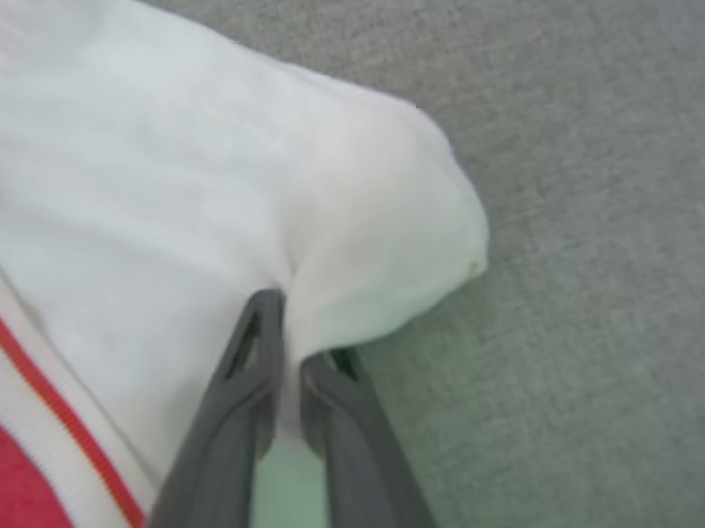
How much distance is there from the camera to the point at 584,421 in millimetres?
110

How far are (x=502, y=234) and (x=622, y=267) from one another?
26 mm

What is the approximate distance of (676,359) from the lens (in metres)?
0.114

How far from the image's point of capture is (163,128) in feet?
0.369

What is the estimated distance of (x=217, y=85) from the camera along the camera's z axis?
0.371ft

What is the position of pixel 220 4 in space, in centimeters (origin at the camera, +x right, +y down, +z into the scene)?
(-3.1, -6.1, 11.7)

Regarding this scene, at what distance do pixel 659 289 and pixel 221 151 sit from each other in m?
0.099

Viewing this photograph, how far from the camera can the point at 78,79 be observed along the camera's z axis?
11.1cm

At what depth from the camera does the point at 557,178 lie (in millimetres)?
116

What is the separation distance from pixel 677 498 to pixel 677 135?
78mm

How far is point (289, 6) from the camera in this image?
11.8 cm

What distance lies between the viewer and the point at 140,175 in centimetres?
11.2

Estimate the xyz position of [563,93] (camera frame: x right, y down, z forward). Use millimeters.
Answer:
(46, -38, 119)

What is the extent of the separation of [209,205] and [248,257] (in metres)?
0.016

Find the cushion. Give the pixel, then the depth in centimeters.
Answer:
[655,219], 11.7 centimeters
